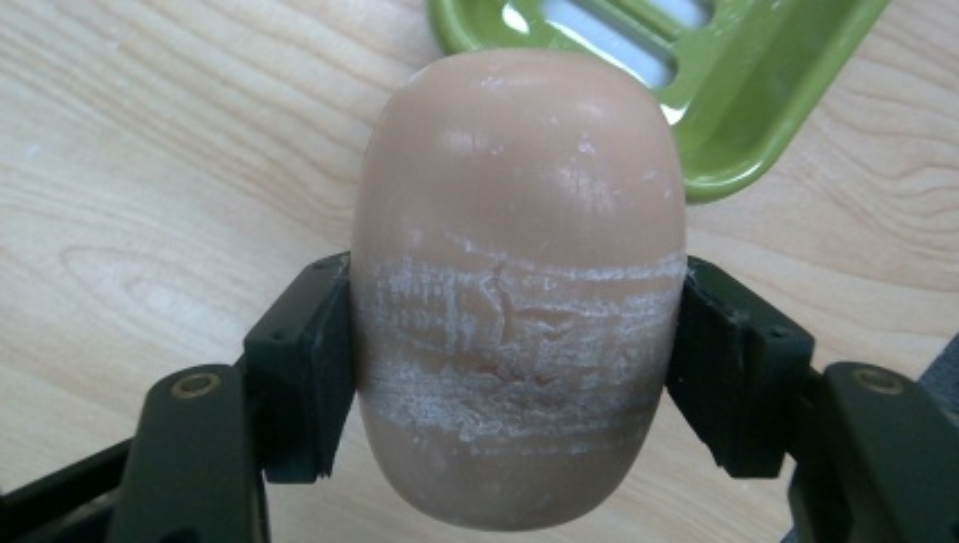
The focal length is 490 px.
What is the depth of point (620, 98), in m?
0.070
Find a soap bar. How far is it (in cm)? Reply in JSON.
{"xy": [516, 263], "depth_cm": 6.7}
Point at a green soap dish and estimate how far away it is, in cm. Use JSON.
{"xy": [738, 62], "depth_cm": 13.7}
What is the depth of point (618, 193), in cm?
6.8
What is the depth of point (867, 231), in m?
0.160
